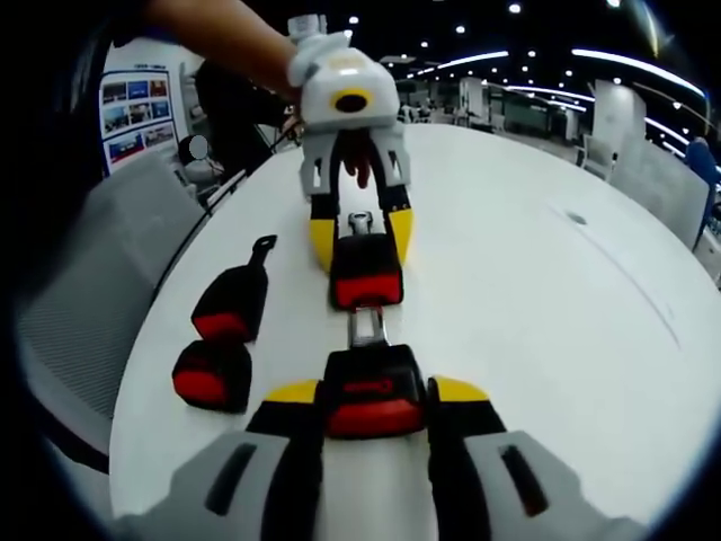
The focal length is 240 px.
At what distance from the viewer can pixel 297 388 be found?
91 mm

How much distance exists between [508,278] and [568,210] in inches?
10.77

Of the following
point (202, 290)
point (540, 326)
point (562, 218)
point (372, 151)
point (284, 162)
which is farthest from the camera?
point (284, 162)

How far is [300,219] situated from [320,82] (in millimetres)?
203

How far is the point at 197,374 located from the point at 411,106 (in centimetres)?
646.0

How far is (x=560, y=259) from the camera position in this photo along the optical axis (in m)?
0.196

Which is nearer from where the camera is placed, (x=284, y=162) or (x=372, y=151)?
(x=372, y=151)

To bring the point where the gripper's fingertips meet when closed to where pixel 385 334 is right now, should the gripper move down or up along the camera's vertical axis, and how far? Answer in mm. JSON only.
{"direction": "up", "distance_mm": 24}

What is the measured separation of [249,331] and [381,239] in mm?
125

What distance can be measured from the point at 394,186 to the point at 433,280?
0.084m

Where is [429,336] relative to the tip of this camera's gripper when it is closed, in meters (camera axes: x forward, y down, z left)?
(0.025, -0.022, -0.037)

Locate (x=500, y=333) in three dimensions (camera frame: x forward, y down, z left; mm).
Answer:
(144, 40, -92)

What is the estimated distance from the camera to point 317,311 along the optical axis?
6.94 inches

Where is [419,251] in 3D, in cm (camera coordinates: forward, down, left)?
(22.3, -2.3, -4.9)

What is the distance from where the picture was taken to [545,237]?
0.229 meters

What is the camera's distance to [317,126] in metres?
0.161

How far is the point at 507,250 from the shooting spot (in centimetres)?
21.4

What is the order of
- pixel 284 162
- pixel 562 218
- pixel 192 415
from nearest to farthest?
pixel 192 415 → pixel 562 218 → pixel 284 162

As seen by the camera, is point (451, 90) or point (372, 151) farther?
point (451, 90)

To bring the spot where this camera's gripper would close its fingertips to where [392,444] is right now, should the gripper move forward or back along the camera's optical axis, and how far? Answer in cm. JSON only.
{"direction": "back", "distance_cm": 2.5}

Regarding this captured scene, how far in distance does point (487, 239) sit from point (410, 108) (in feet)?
19.114

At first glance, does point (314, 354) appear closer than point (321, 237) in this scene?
Yes

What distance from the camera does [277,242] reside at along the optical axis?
26.3 cm

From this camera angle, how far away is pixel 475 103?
3.983m

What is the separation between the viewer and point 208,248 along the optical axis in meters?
0.275

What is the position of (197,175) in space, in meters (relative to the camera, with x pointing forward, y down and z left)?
(1.373, -0.786, 1.328)

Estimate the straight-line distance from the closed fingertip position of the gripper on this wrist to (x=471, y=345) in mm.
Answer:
67
